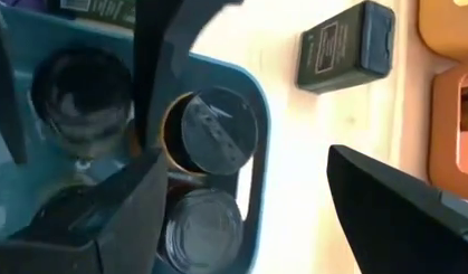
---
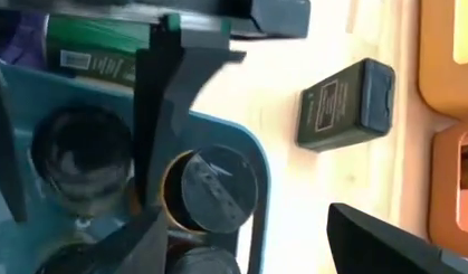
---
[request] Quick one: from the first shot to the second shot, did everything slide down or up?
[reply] down
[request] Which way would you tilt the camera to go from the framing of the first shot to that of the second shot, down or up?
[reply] up
